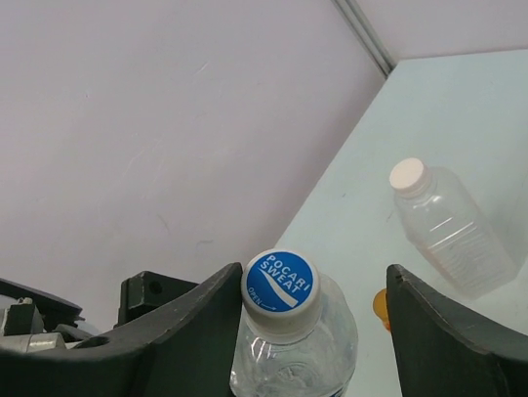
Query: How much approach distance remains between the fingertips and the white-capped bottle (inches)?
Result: about 6.8 in
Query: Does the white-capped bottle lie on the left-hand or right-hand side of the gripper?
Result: right
